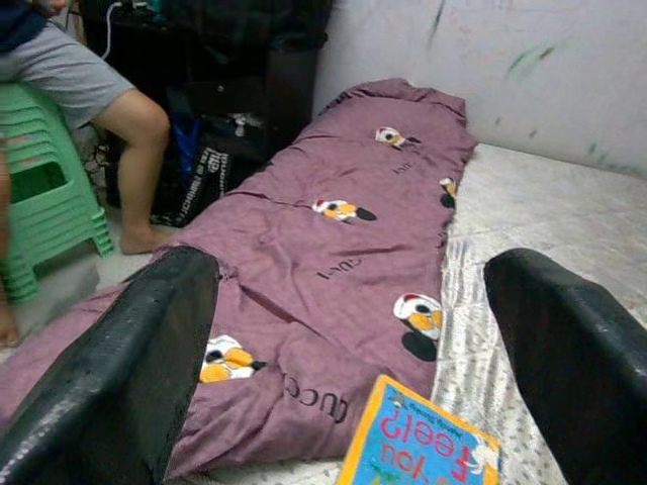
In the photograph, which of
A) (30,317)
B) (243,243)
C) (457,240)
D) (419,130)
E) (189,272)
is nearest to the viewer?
(189,272)

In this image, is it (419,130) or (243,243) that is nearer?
(243,243)

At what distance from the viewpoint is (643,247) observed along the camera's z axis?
882mm

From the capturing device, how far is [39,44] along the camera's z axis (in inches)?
36.63

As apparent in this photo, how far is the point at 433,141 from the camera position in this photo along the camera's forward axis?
1.19 m

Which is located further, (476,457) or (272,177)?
(272,177)

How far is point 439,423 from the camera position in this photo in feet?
1.51

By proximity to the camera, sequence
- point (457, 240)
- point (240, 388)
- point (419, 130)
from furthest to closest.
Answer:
point (419, 130) → point (457, 240) → point (240, 388)

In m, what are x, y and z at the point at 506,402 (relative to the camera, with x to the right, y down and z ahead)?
(0.236, 0.208, 0.519)

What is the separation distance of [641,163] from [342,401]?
1294 mm

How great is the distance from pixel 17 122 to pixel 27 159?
85 millimetres

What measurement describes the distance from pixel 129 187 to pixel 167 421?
3.871ft

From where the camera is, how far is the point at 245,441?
394 millimetres

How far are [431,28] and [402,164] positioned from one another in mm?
531

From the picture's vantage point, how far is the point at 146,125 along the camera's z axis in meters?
1.05

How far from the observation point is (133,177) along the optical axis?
3.647ft

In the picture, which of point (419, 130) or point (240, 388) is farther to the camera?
point (419, 130)

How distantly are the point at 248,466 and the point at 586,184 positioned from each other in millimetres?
1167

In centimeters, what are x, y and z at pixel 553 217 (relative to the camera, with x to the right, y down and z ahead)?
(54.5, -5.3, 95.8)

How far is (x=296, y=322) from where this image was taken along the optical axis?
533mm

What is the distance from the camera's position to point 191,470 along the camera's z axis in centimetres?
38.3

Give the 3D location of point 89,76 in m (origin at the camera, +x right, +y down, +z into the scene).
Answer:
(-0.560, -0.395, 0.979)

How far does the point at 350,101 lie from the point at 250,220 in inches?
28.24
